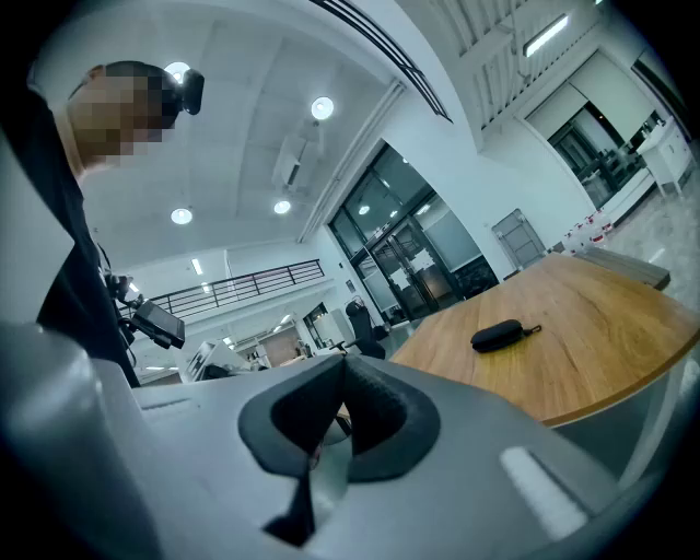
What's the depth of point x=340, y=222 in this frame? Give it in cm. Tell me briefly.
Seen from the camera, point x=340, y=222 lies at a depth of 503.4 cm.
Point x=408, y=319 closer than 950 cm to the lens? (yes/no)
yes
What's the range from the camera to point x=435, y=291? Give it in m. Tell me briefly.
From where the picture was taken, point x=435, y=291 is about 3.377 m away.
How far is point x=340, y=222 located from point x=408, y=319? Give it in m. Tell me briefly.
The actual distance between point x=340, y=222 and point x=408, y=319 is close to 3.482 m.
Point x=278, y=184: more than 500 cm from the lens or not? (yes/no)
no
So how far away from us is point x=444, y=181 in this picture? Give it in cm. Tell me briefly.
The estimated depth of point x=444, y=181 from the camera is 244.0 cm.
